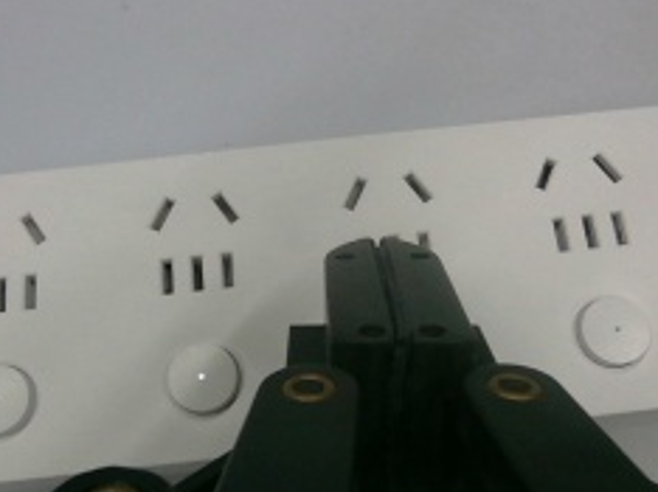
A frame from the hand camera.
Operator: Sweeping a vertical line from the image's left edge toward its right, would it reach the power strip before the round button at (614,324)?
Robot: yes
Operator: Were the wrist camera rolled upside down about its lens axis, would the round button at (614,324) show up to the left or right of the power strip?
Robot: left
